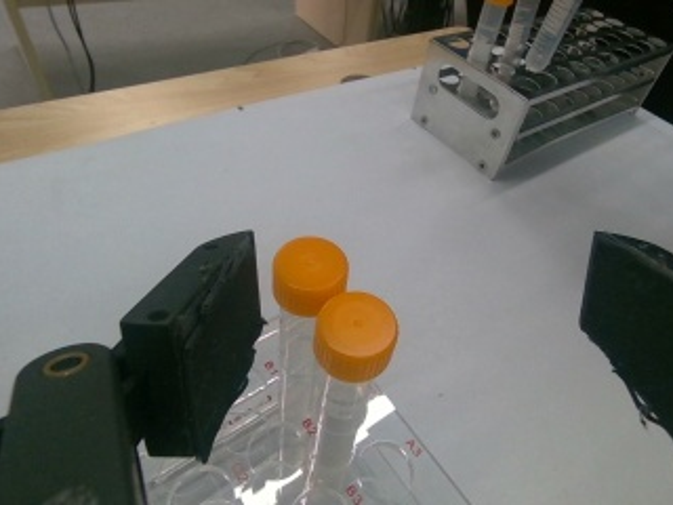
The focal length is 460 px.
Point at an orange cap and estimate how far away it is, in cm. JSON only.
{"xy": [356, 327], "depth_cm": 11.2}
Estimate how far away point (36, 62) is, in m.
1.308
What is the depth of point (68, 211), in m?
0.277
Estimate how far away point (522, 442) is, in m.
0.224
